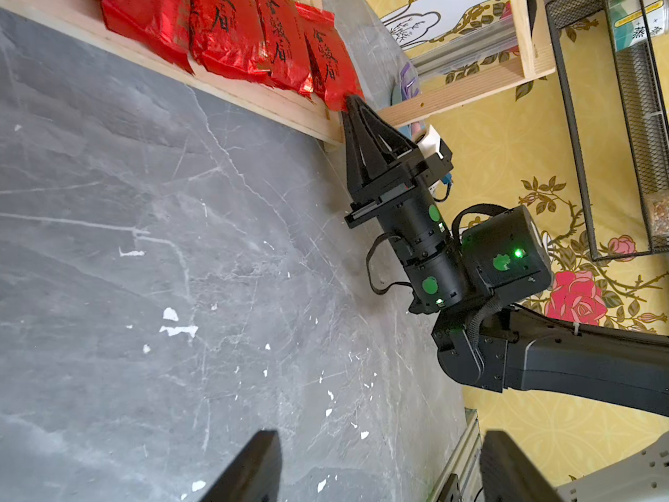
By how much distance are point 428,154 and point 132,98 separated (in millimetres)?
267

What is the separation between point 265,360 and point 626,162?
0.721 m

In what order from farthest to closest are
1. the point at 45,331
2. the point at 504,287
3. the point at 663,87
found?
1. the point at 663,87
2. the point at 504,287
3. the point at 45,331

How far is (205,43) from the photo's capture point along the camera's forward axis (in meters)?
0.225

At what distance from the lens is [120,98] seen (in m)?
0.221

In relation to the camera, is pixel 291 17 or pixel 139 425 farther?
pixel 291 17

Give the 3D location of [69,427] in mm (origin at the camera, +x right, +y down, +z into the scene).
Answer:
(-119, 75, 178)

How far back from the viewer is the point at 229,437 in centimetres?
24.4

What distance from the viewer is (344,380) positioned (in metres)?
0.359

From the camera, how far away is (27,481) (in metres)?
0.164

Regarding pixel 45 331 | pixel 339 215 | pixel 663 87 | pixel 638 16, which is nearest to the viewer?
pixel 45 331

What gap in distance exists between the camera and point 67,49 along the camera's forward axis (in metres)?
0.203

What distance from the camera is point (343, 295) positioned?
38.4 centimetres

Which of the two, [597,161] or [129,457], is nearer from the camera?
[129,457]

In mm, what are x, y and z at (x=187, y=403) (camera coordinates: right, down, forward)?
(-86, 85, 225)

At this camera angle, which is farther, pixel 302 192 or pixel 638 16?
pixel 638 16

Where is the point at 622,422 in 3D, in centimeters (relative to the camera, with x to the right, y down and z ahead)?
(54.0, 30.2, 61.0)

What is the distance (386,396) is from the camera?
1.405 ft

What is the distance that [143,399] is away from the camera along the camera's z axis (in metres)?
0.205

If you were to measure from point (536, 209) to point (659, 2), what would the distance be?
13.96 inches

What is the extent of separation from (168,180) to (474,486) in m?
0.719

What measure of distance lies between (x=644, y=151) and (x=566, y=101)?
14.7 centimetres

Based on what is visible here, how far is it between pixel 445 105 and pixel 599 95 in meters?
0.532
